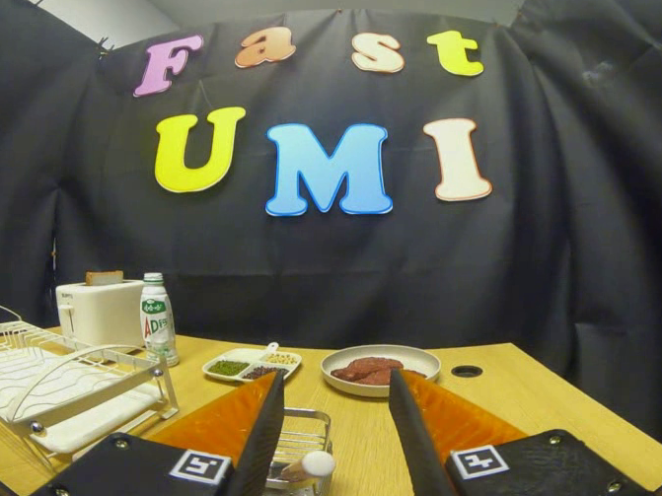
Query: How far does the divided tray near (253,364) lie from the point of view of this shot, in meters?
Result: 0.510 meters.
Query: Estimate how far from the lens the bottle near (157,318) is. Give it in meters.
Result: 0.490 meters.
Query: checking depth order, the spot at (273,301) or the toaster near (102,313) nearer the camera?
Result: The toaster near (102,313).
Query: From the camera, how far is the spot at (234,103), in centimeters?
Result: 84.3 centimeters.
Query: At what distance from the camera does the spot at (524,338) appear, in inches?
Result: 28.5 inches.
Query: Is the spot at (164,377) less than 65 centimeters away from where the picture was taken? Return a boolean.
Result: True
